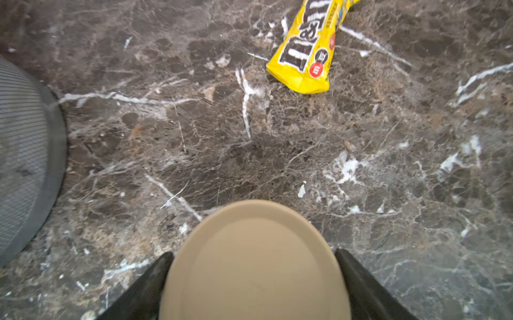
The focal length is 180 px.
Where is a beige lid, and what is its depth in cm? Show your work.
Location: (255, 266)
Opposite edges: (174, 260), (335, 260)
Size in the image = 335 - 174 = 161 px
Physical size: about 7.0 cm
Depth = focal length * physical size / size in the image = 180 * 7.0 / 161 = 7.8 cm
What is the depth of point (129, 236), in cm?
16.6
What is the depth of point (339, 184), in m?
0.164
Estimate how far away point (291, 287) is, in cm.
7.4
